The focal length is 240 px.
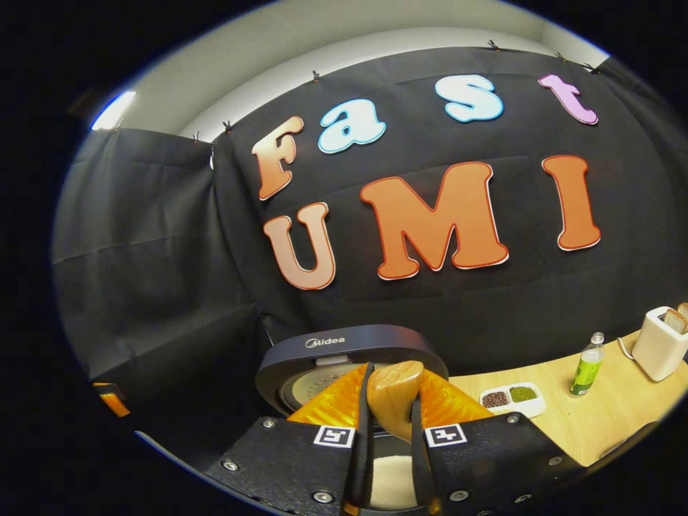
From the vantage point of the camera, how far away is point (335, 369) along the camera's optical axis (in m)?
0.186

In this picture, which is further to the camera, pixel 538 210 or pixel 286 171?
pixel 286 171

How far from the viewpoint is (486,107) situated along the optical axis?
42.8cm

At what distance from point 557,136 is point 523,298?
57.0 cm

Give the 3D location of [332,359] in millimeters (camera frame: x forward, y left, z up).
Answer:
(178, 13, -97)

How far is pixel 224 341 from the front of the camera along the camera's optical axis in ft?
2.503

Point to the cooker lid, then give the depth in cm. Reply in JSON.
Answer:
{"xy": [349, 351], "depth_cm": 17.0}

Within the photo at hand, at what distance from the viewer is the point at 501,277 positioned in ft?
1.650

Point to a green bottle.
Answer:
[587, 369]

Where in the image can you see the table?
[614, 416]

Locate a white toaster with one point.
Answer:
(664, 344)

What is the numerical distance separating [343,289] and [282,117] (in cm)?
80.6

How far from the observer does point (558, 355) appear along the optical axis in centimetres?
42.4

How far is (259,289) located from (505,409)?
39.85 inches

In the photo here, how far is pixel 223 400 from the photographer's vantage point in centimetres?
62.4

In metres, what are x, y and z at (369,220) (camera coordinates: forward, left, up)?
(0.643, -0.070, 0.122)

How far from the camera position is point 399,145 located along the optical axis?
0.570 metres

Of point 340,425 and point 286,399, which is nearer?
point 340,425

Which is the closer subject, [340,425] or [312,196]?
[340,425]

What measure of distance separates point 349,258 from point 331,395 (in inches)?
24.15

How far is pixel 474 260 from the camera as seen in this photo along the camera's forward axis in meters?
0.529
